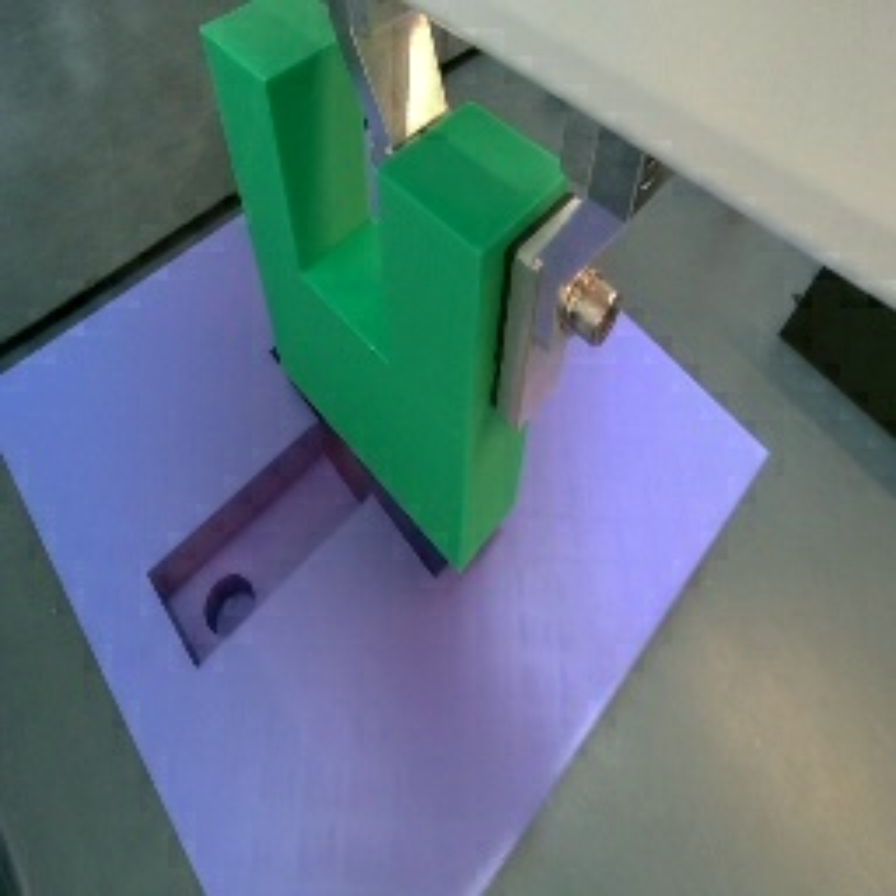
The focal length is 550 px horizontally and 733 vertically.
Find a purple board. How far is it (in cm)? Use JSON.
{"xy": [383, 726], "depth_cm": 17.7}
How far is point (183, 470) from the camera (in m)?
0.209
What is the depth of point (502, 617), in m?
0.193
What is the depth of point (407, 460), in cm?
17.0
